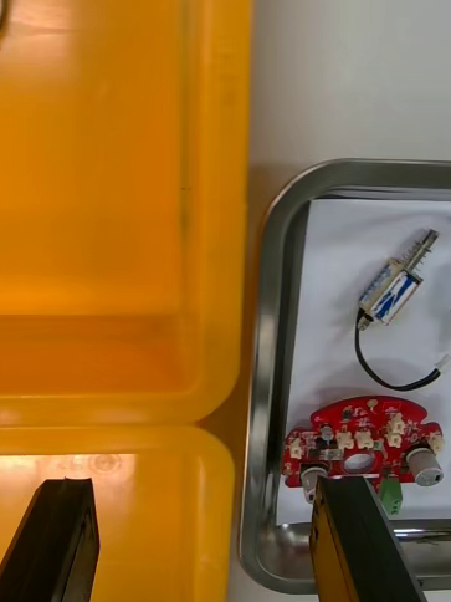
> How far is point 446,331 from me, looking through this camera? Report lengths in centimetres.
27.6
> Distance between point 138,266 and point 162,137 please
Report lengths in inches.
2.6
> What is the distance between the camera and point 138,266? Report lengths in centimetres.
24.6
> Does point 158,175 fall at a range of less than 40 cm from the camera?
Yes.
